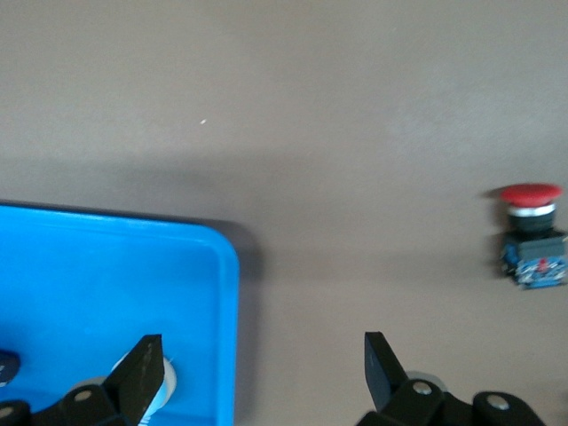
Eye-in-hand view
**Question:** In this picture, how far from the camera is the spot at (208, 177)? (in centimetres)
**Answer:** 31.2

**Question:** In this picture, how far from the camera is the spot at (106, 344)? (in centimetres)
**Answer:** 35.6

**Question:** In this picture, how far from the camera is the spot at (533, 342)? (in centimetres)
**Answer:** 30.1

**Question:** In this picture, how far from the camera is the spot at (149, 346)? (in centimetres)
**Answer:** 13.5

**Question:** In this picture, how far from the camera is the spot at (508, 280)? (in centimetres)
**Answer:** 29.4

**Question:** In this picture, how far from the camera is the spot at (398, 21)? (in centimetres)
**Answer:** 27.0

